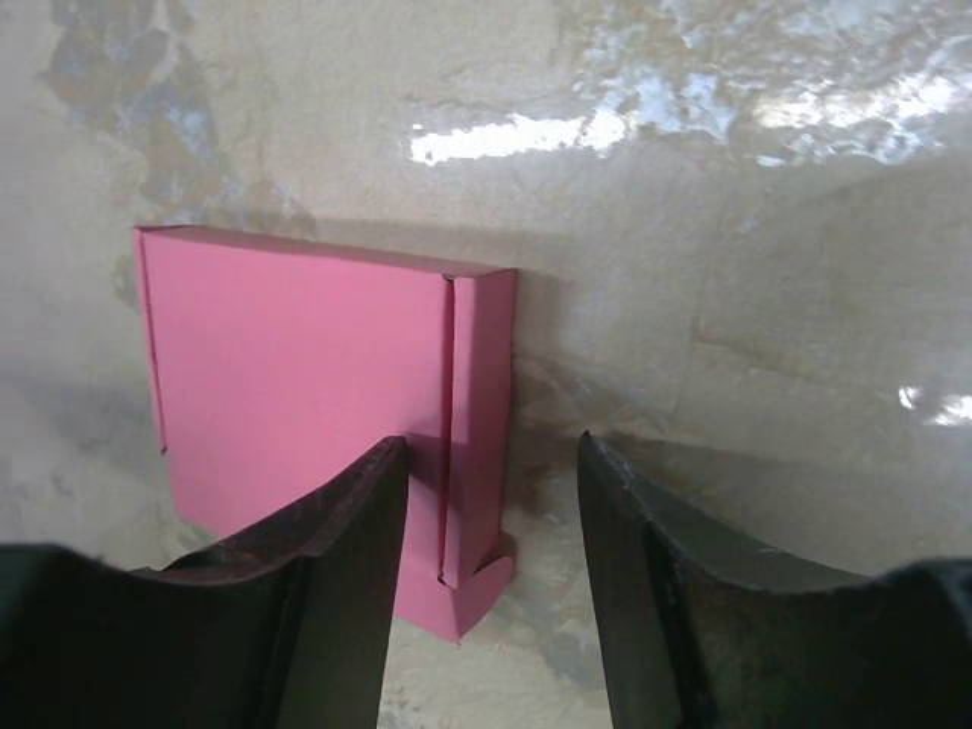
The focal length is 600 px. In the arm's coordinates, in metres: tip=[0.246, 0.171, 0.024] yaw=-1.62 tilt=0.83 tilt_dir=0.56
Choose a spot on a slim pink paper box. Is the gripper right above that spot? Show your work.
Slim pink paper box: pixel (298, 353)
Going straight down, the gripper lands at: (492, 445)
Error right in the picture ≈ -0.053 m
Error up in the picture ≈ 0.019 m
Picture right, in the arm's axes = (cos(yaw), sin(yaw)) = (cos(-1.62), sin(-1.62)) = (-0.049, -0.999)
Picture up, in the arm's axes = (-sin(yaw), cos(yaw)) = (0.999, -0.049)
Move = error right · picture right + error up · picture up = -0.053 · (-0.049, -0.999) + 0.019 · (0.999, -0.049) = (0.022, 0.052) m
New position = tip + move = (0.246, 0.171) + (0.022, 0.052) = (0.268, 0.223) m
Length of the move = √(0.022² + 0.052²) = 0.056 m
Lined up (within 0.02 m)? 0.056 ≥ 0.02, so no
